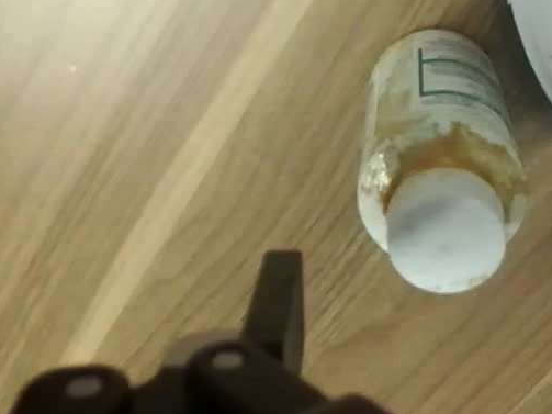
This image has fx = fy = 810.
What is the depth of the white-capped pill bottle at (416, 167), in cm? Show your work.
Actual size ≈ 3.9 cm
Edge pixels: (357, 185), (514, 140)
Apparent size = √((514 − 357)² + (185 − 140)²) = 163 px
Distance from the camera = focal length × actual size / apparent size = 810 × 3.9 / 163 = 19.4 cm
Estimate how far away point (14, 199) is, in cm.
29.2
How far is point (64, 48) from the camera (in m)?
0.264
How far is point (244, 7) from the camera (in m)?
0.253
